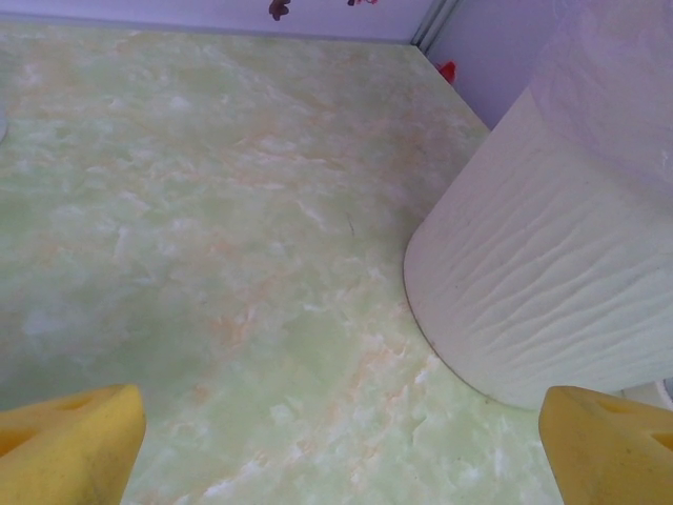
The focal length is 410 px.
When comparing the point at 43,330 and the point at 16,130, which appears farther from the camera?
the point at 16,130

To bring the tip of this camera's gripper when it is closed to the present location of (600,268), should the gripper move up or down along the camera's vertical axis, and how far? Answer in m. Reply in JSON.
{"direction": "up", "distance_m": 0.020}

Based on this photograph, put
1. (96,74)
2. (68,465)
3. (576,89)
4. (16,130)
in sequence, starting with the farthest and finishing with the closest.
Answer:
(96,74), (16,130), (576,89), (68,465)

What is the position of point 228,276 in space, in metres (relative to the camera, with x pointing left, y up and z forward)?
(0.085, -0.019, 0.325)

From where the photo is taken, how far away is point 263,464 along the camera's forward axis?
0.261 m

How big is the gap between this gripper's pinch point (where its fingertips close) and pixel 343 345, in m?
0.241

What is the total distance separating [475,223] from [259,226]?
0.181 m

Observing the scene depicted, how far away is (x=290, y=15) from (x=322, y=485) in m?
0.578

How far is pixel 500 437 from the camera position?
343 millimetres

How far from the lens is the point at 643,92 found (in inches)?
7.25

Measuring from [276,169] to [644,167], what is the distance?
303 mm

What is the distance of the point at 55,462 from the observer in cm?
6.7

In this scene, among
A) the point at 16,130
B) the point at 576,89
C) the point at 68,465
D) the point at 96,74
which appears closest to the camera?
the point at 68,465

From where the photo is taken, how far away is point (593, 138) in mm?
206

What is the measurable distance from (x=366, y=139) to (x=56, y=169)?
0.322 metres

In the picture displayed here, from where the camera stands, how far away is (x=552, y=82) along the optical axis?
220mm

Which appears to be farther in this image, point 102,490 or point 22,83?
point 22,83

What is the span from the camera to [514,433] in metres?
0.351

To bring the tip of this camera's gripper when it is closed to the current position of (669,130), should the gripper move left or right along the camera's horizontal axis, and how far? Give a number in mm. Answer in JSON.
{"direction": "right", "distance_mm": 146}

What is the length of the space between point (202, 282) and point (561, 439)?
0.272m

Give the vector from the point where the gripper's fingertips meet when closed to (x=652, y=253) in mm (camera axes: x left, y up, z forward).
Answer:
(-160, 29, 113)

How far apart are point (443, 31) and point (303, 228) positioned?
0.566 metres

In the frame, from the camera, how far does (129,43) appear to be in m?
0.427

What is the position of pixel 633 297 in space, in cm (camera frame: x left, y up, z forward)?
(-16.6, -2.5, 22.9)

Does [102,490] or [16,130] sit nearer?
[102,490]

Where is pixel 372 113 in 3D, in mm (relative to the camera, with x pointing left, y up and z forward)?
(-47, 182, 540)

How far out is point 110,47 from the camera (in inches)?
16.25
